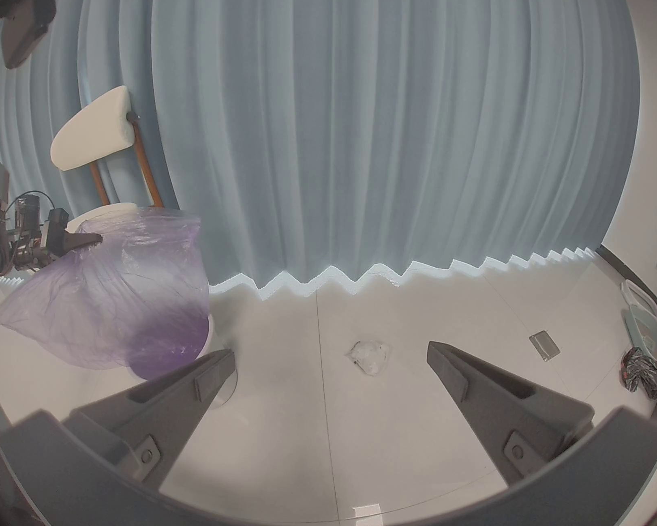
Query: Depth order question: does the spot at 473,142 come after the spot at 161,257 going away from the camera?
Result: Yes
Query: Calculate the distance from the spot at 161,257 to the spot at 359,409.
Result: Straight line: 561 millimetres.
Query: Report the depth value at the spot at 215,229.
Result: Roughly 716 millimetres from the viewpoint.
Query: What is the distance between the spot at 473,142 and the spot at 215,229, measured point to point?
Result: Somewhere around 942 millimetres.
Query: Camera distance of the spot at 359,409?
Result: It's roughly 479 millimetres from the lens.
